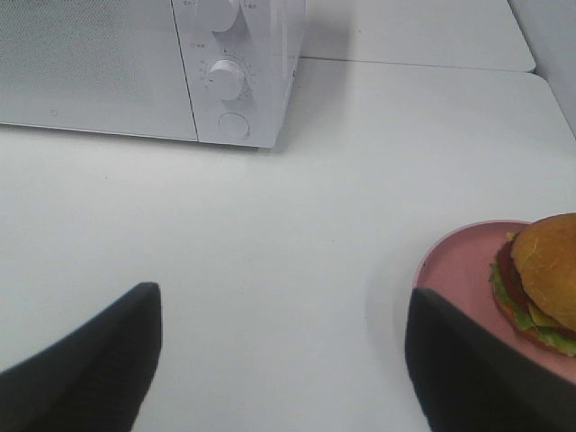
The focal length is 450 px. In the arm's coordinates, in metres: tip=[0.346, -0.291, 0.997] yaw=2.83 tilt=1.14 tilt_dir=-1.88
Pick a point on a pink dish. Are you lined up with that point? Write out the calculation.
Pink dish: at (454, 261)
Spot straight below the gripper: below the image
Gap right in the image ≈ 0.153 m
Gap up in the image ≈ 0.177 m
Image right, in the arm's axes = (cos(yaw), sin(yaw)) = (cos(2.83), sin(2.83)) = (-0.952, 0.307)
Image up, in the arm's axes = (-sin(yaw), cos(yaw)) = (-0.307, -0.952)
Move = gap right × image right + gap up × image up = 0.153 × (-0.952, 0.307) + 0.177 × (-0.307, -0.952) = (-0.200, -0.122) m
Goal = tip + move = (0.346, -0.291) + (-0.200, -0.122) = (0.146, -0.413) m
Length of the move = √((-0.200)² + (-0.122)²) = 0.234 m
Lined up (within 0.02 m)? 0.234 ≥ 0.02, so no
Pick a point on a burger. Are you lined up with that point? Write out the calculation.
Burger: at (546, 271)
Spot straight below the gripper: below the image
Gap right in the image ≈ 0.177 m
Gap up in the image ≈ 0.116 m
Image right, in the arm's axes = (cos(yaw), sin(yaw)) = (cos(2.83), sin(2.83)) = (-0.952, 0.307)
Image up, in the arm's axes = (-sin(yaw), cos(yaw)) = (-0.307, -0.952)
Move = gap right × image right + gap up × image up = 0.177 × (-0.952, 0.307) + 0.116 × (-0.307, -0.952) = (-0.204, -0.056) m
Goal = tip + move = (0.346, -0.291) + (-0.204, -0.056) = (0.142, -0.347) m
Length of the move = √((-0.204)² + (-0.056)²) = 0.212 m
Lined up (within 0.02 m)? 0.212 ≥ 0.02, so no
